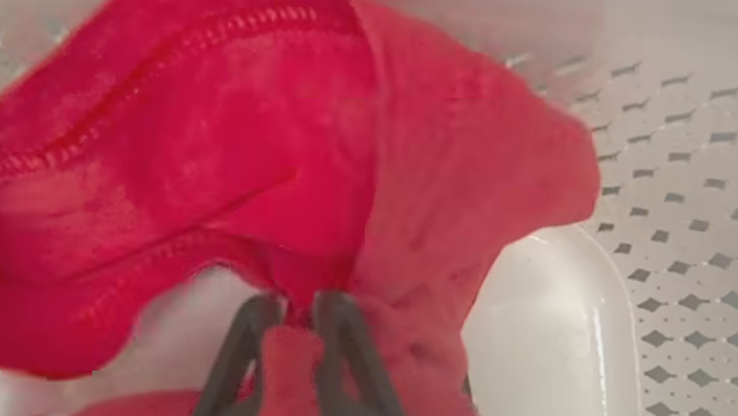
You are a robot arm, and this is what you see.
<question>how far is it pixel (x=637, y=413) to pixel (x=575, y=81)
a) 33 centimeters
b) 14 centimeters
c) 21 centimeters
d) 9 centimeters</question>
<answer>b) 14 centimeters</answer>
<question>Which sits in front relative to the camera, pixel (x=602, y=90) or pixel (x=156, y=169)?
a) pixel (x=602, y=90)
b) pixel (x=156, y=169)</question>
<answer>b) pixel (x=156, y=169)</answer>
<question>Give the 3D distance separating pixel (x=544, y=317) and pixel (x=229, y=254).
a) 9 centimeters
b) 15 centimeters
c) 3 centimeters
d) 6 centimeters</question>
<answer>b) 15 centimeters</answer>
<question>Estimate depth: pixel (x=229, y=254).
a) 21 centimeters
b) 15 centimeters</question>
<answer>b) 15 centimeters</answer>
